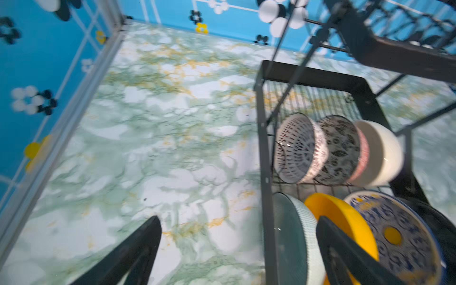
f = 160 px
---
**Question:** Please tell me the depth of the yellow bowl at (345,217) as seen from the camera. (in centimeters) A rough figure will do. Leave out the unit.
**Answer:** 20

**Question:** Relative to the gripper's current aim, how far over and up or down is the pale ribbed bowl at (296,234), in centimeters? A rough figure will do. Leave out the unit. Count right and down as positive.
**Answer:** +8, +11

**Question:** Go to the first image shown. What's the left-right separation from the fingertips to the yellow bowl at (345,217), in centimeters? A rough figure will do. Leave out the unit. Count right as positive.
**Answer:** +14

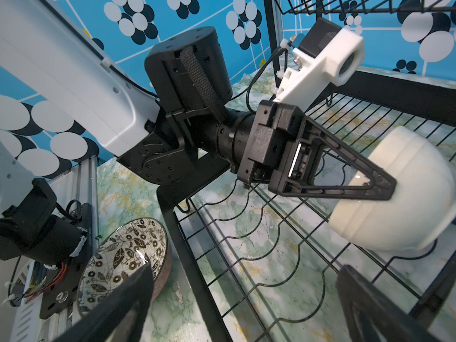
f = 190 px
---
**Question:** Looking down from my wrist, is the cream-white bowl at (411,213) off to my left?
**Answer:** nope

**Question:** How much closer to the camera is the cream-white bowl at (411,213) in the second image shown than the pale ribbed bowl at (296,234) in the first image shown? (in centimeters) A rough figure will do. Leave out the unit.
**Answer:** 6

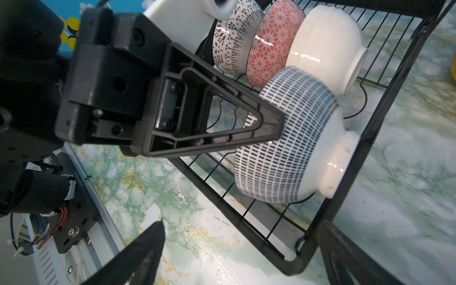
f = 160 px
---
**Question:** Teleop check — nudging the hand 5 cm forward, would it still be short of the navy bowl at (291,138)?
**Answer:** nope

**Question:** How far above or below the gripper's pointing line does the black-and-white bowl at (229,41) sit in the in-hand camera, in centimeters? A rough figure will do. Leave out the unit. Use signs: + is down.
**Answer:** -10

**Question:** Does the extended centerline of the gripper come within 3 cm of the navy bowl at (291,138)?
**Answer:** nope

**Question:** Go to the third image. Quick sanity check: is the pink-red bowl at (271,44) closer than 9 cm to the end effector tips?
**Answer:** nope

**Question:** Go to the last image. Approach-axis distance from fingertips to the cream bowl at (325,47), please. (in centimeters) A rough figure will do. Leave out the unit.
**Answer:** 13

